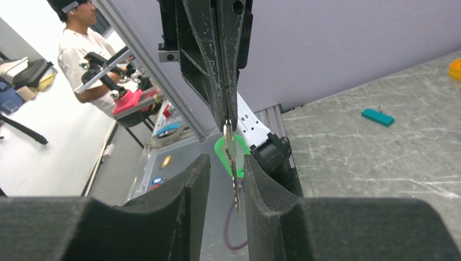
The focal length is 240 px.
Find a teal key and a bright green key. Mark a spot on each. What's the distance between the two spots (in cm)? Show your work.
Teal key: at (378, 116), depth ≈ 61.2 cm
Bright green key: at (232, 156), depth ≈ 15.5 cm
Offset in the image plane ≈ 38.1 cm
Depth offset = 61.2 − 15.5 = 45.7 cm
Distance = √(offset in the image plane² + depth offset²) = √(38.1² + 45.7²) = 59.5 cm
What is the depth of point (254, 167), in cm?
11.6
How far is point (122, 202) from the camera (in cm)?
203.1
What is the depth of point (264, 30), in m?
0.657
